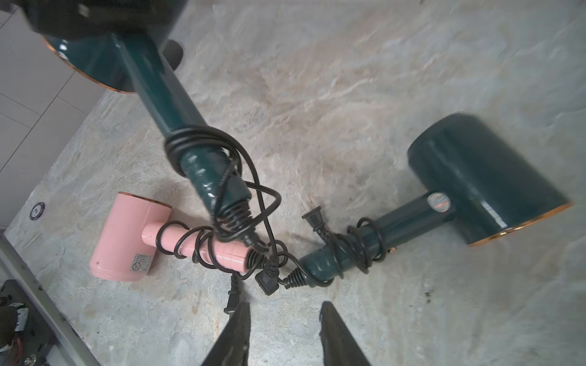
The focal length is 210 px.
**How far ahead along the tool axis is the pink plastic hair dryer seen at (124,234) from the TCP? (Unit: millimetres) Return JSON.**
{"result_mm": 167}

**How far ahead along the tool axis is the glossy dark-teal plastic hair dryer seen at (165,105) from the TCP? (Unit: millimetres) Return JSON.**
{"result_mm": 98}

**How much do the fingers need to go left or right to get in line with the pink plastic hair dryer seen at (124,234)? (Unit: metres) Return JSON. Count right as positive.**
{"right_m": -0.223}

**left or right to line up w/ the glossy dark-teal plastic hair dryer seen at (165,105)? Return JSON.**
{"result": "left"}

